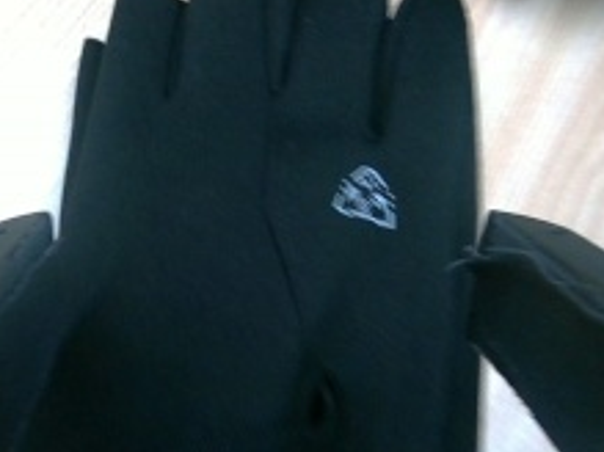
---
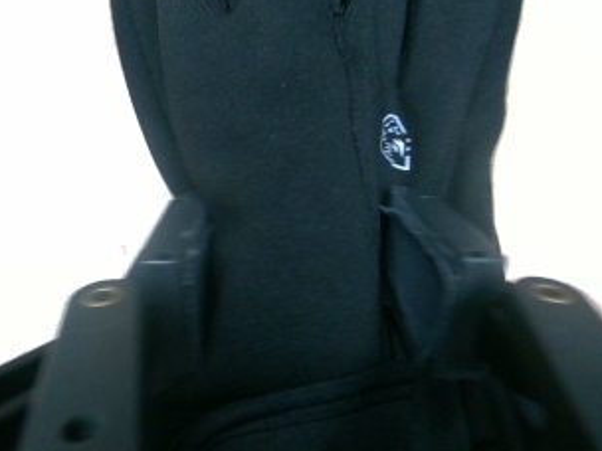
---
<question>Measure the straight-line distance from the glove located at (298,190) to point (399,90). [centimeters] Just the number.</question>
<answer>4.0</answer>
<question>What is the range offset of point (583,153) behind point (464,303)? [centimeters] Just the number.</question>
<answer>5.6</answer>
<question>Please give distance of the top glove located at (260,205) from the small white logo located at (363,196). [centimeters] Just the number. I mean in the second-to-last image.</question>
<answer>2.8</answer>
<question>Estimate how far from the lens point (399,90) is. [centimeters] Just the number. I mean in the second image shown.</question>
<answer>11.2</answer>
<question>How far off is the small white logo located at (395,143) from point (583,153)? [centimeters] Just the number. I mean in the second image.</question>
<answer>6.5</answer>
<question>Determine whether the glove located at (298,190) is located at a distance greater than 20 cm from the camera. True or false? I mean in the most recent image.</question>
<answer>false</answer>
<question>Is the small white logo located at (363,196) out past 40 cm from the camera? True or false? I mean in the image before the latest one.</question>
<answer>false</answer>
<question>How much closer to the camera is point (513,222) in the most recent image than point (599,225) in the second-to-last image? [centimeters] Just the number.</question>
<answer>6.6</answer>
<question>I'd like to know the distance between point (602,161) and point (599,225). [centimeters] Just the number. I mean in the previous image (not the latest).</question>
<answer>2.4</answer>
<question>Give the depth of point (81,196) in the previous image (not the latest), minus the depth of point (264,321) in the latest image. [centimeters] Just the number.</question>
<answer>4.9</answer>
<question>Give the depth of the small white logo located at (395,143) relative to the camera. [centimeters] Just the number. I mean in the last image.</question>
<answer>10.9</answer>
